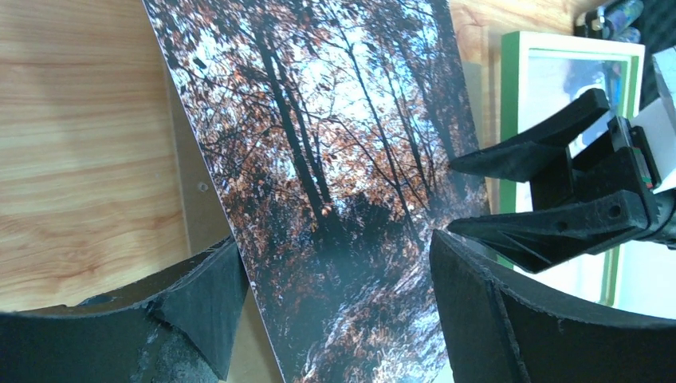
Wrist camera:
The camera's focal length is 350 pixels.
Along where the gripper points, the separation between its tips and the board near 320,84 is 105 millimeters.
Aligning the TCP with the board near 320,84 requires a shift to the left.
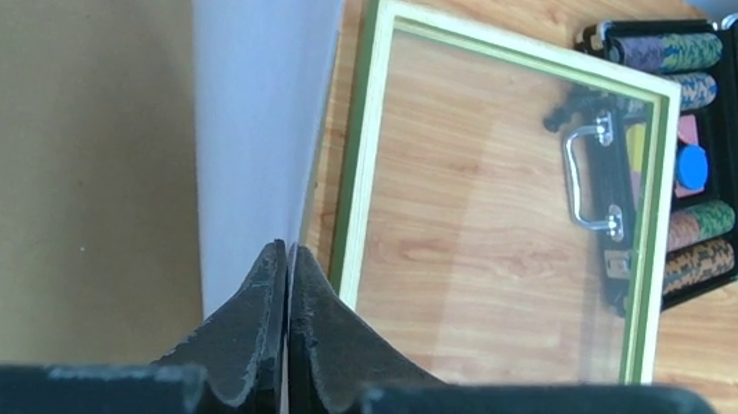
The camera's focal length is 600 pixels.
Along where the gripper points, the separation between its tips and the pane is 185 millimeters.
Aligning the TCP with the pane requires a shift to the right.
